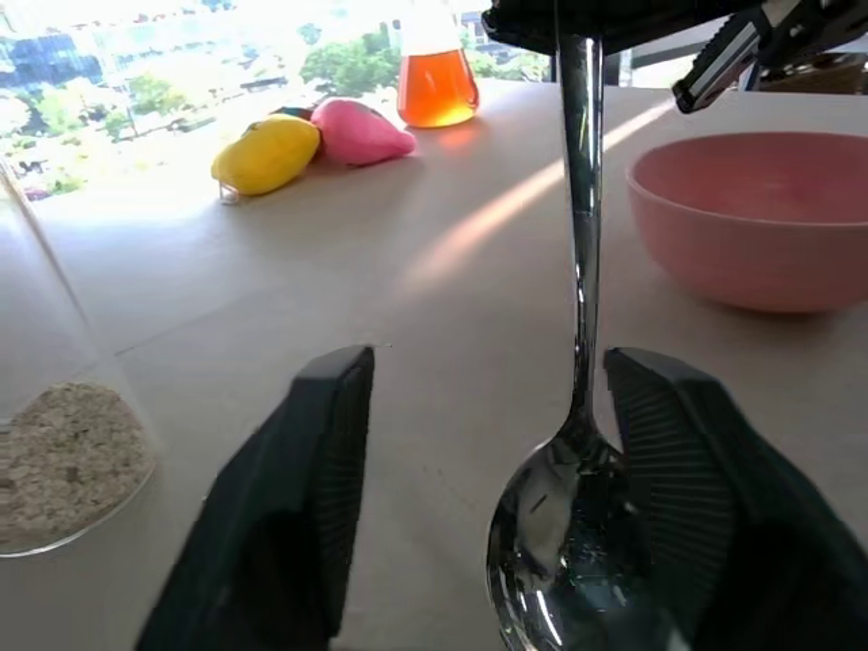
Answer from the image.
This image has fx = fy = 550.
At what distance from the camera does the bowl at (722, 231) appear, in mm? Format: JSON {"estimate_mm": 205}
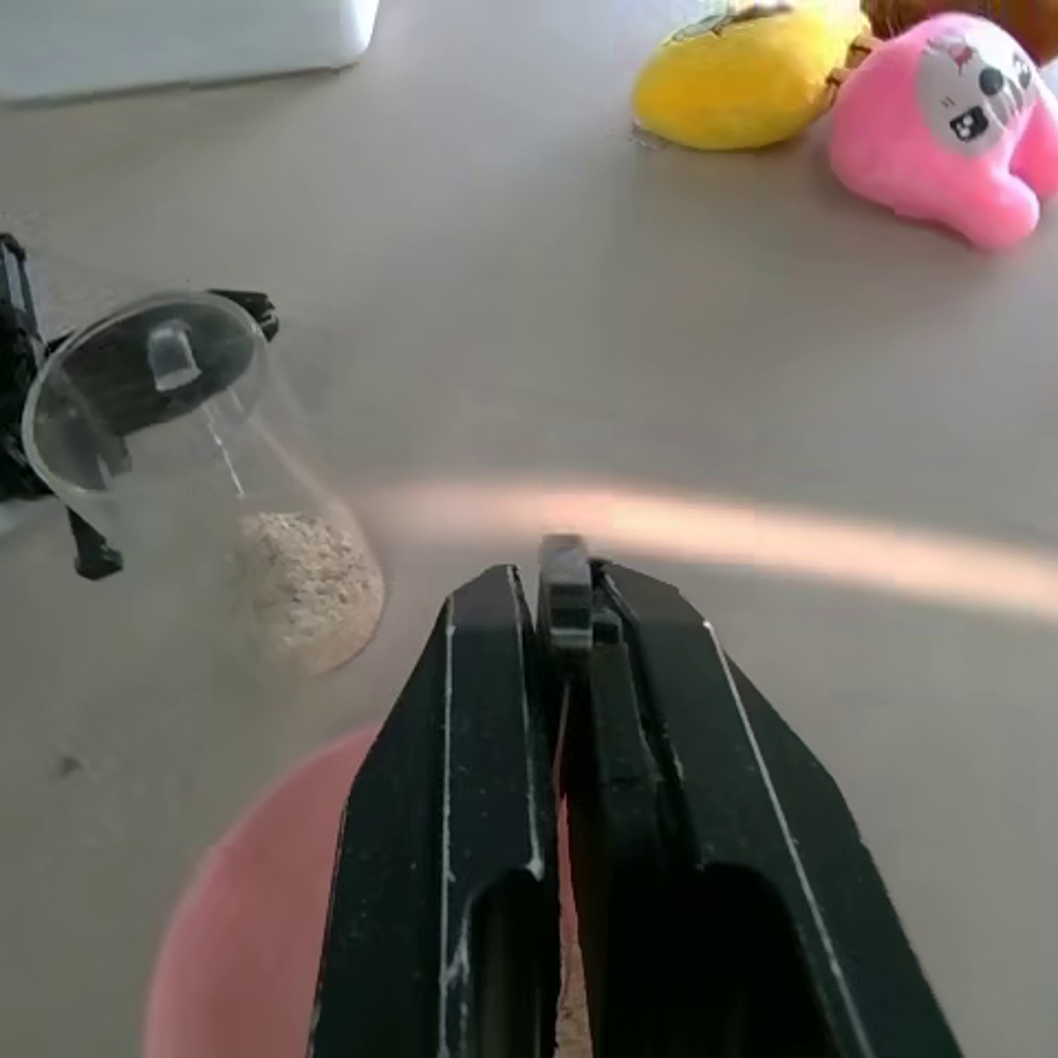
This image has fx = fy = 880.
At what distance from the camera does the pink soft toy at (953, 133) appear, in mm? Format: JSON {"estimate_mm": 336}
